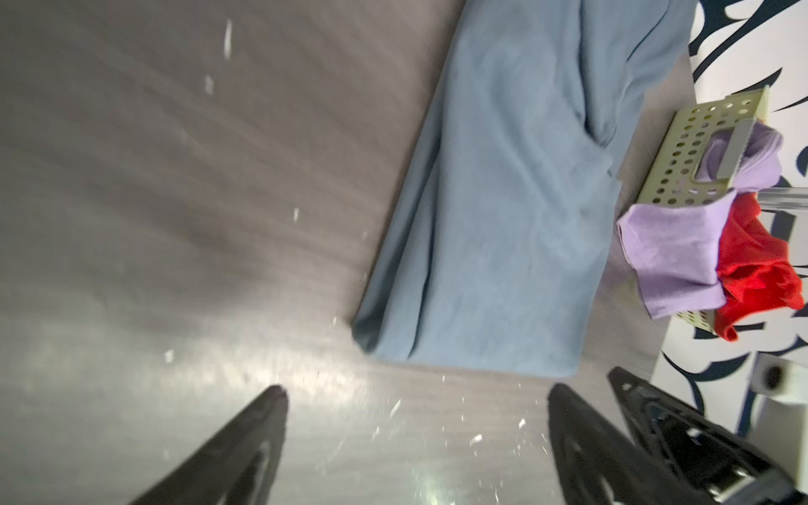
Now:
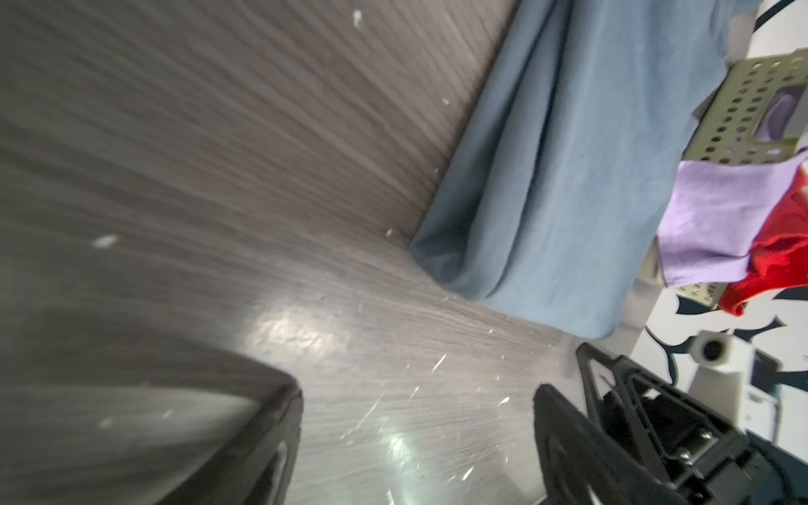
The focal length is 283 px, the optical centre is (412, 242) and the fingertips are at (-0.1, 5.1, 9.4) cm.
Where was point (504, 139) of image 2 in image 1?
[405, 253]
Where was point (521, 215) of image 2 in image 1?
[421, 297]
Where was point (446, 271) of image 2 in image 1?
[370, 344]
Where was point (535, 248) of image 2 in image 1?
[444, 317]
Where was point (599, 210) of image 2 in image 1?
[513, 276]
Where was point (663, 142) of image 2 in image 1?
[566, 215]
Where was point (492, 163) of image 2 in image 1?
[398, 266]
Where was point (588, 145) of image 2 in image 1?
[486, 235]
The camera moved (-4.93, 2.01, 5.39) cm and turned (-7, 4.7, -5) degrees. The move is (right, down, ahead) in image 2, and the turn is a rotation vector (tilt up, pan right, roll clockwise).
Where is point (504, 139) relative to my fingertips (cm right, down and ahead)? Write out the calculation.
Match in image 1: (405, 253)
Lens distortion: small
With the camera's turn undone = (405, 253) rotated by (7, -4.7, 5) degrees = (382, 217)
Parallax in x = 382 - 504 = -122 px
Pixels from centre = 382 - 412 = -30 px
Depth = (focal length · move right - pixels from centre · move ahead) / parallax = (283 · (-4.93) - (-30) · 5.39) / (-122) = (-1395.19 - (-161.7)) / (-122) = -1233.49 / (-122) = 10.1 cm
Right of the camera ≈ 3.3 cm
Down from the camera ≈ -3.5 cm
From the fingertips = (right, down, depth) - fingertips = (3.3, -3.5, 10.1) - (-0.1, 5.1, 9.4) = (3.4, -8.6, 0.7) cm
Between the fingers? no
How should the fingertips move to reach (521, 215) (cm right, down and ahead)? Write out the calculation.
Match in image 1: (421, 297)
Lens distortion: small
With the camera's turn undone = (421, 297) rotated by (7, -4.7, 5) degrees = (395, 261)
Parallax in x = 395 - 521 = -126 px
Pixels from centre = 395 - 412 = -17 px
Depth = (focal length · move right - pixels from centre · move ahead) / parallax = (283 · (-4.93) - (-17) · 5.39) / (-126) = (-1395.19 - (-91.63)) / (-126) = -1303.56 / (-126) = 10.3 cm
Right of the camera = (x - centre x) · depth / focal length = (521 - 412) · 10.3 / 283 = 4.0 cm
Down from the camera = (y - centre y) · depth / focal length = (215 - 242) · 10.3 / 283 = -1.0 cm
From the fingertips = (right, down, depth) - fingertips = (4.0, -1.0, 10.3) - (-0.1, 5.1, 9.4) = (4.1, -6.1, 0.9) cm
Between the fingers? no
